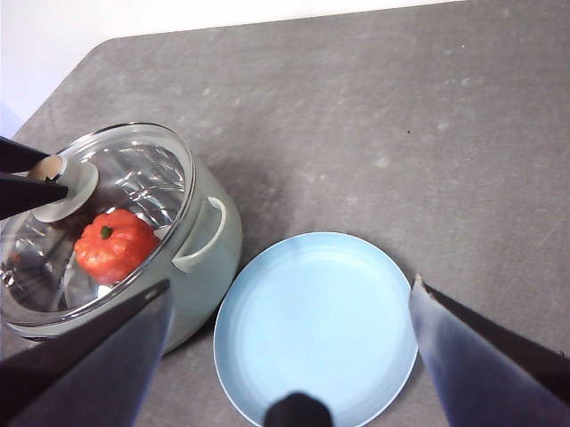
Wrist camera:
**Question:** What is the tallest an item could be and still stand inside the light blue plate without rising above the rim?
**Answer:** About 2.1 centimeters.

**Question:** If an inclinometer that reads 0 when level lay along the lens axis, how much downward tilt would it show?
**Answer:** About 50 degrees.

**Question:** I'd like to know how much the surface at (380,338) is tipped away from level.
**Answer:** About 2 degrees.

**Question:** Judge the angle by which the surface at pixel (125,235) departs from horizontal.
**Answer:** About 26 degrees.

